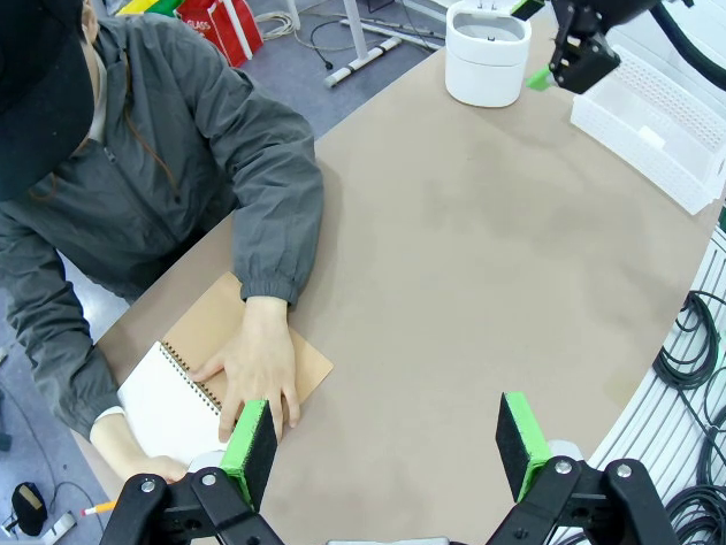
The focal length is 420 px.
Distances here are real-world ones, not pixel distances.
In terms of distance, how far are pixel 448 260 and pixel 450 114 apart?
26.4 centimetres

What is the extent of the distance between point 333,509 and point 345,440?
86mm

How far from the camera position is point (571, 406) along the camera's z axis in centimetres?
44.3

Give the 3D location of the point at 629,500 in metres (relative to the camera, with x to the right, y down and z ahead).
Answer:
(0.063, 0.054, 0.073)

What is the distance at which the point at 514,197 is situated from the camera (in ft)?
1.84

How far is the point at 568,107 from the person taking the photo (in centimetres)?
62.2

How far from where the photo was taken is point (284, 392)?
1.516 ft

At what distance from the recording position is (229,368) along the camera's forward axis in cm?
46.6

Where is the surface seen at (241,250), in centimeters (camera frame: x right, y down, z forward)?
(-15.0, -2.8, 49.7)

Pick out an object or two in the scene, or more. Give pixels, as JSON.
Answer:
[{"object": "brown cover", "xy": [232, 322]}]

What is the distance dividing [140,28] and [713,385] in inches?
42.25

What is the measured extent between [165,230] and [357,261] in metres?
0.32

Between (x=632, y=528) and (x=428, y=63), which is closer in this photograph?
(x=632, y=528)

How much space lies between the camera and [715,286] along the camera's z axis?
0.58 metres

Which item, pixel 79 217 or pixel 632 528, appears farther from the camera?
pixel 79 217

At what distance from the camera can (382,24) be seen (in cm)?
212.8

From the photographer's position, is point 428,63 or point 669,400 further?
point 428,63

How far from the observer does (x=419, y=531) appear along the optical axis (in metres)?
0.41
